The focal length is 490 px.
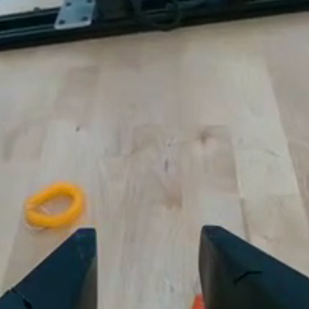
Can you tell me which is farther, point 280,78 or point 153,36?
point 153,36

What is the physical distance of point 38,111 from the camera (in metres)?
0.55

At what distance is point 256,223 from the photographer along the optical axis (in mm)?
391

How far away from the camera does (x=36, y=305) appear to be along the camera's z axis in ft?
0.22

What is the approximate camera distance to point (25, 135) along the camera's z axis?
20.27 inches

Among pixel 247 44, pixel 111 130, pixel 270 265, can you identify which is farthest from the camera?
pixel 247 44

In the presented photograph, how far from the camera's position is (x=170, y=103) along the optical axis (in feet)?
1.71

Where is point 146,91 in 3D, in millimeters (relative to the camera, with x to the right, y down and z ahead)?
(-10, -69, 545)

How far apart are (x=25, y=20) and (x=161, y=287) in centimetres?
48.2

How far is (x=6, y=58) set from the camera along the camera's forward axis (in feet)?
2.13

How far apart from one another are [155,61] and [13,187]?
237 millimetres

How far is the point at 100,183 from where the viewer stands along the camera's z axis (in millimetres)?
446

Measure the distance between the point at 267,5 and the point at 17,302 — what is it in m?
0.62

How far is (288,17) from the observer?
0.63 m

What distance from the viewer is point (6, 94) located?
22.84 inches

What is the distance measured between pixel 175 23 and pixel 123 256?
0.36 m

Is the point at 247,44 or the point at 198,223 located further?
the point at 247,44

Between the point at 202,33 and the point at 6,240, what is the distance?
1.184 ft

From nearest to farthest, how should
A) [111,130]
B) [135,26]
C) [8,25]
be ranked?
[111,130]
[135,26]
[8,25]

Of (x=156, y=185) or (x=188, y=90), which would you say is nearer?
(x=156, y=185)

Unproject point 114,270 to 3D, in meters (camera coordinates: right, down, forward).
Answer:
(-0.031, 0.089, 0.373)

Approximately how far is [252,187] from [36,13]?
43.9cm

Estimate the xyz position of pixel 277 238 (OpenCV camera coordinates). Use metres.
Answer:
(0.091, 0.063, 0.379)
